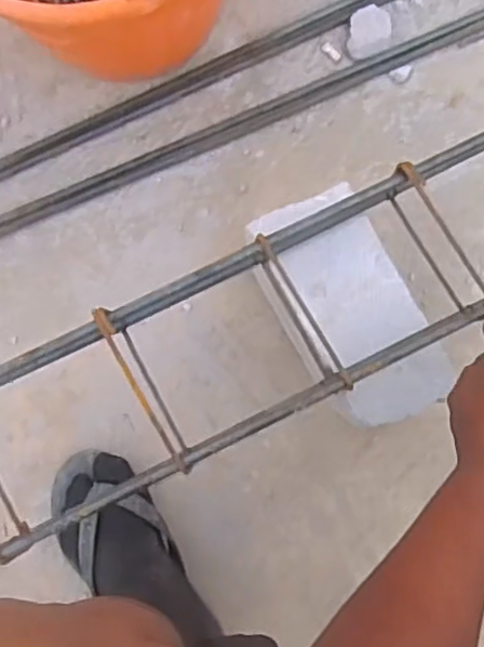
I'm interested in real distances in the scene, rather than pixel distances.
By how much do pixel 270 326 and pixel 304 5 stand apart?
0.373 meters

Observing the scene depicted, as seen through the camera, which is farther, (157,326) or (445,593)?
(157,326)

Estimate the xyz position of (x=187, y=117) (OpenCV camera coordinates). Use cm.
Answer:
(-5.9, -23.0, 78.7)

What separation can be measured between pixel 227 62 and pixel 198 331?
30.7 centimetres

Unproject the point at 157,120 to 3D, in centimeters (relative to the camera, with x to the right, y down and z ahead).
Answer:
(-9.2, -22.5, 78.7)

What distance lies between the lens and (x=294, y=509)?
75.2 cm

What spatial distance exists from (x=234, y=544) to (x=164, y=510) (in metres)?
0.091

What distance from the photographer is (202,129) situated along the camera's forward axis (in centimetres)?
78.6

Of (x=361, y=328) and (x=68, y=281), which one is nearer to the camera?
(x=361, y=328)

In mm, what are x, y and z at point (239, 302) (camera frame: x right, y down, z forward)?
(-1, -22, 763)

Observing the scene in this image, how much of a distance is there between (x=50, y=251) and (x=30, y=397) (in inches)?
6.42

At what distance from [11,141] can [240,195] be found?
266 mm

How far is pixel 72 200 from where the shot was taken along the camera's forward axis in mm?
787

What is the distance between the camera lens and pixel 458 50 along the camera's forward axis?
2.593ft

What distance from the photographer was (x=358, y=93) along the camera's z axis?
31.08 inches

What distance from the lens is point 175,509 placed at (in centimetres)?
70.2

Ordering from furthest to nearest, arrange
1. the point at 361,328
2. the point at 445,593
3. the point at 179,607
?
the point at 179,607 → the point at 361,328 → the point at 445,593

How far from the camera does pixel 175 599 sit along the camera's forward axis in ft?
2.224

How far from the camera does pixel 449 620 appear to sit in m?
0.349

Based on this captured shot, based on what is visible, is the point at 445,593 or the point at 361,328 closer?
the point at 445,593

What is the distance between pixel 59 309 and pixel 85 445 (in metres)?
0.154

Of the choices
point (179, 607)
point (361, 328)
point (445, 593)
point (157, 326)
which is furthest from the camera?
point (157, 326)

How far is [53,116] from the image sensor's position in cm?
80.2
